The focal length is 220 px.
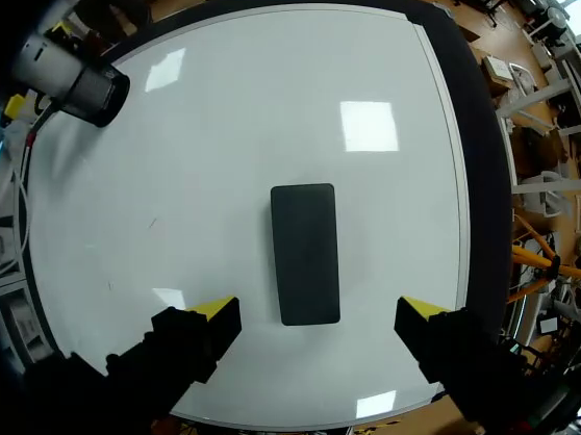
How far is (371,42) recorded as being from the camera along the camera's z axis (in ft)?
0.607

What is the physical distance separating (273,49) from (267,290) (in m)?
0.256

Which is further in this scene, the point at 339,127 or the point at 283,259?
the point at 339,127

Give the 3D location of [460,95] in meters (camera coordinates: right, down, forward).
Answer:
(0.209, -0.159, 0.181)

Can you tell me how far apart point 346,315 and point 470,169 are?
0.218 meters

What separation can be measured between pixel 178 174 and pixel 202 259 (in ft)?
0.291

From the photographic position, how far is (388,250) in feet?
0.629

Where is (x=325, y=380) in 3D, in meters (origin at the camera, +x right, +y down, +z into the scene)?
(0.035, 0.189, 0.201)

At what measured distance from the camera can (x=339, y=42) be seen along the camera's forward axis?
0.614 feet

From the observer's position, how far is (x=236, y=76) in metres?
0.194

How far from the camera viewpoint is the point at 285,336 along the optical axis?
0.658 feet

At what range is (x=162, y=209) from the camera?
0.662 ft

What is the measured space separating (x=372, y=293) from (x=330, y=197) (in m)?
0.110

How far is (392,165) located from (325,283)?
126 millimetres

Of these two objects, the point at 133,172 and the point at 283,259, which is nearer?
the point at 283,259

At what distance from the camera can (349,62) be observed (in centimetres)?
18.7

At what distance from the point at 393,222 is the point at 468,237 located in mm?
103

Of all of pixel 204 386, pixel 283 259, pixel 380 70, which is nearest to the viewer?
pixel 283 259

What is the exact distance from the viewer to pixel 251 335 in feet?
0.664

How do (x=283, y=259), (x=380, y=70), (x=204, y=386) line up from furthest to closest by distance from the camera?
(x=204, y=386)
(x=380, y=70)
(x=283, y=259)

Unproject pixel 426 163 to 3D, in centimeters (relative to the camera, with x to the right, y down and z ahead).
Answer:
(13.6, -5.6, 18.6)

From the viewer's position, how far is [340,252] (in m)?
0.194
